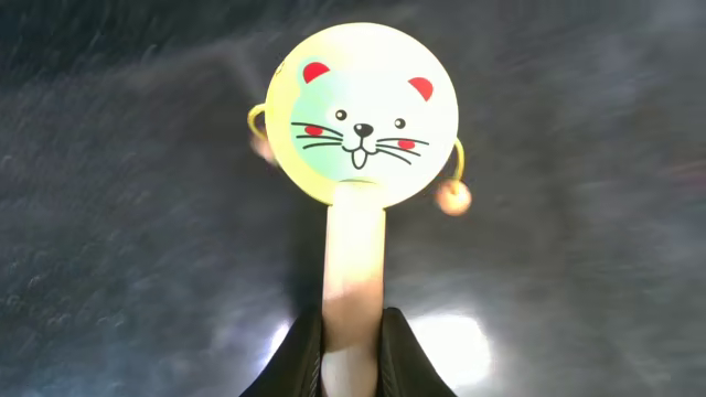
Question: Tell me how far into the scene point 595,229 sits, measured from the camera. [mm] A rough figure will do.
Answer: 205

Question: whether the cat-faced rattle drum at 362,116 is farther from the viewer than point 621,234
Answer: Nope

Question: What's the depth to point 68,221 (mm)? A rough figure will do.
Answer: 197

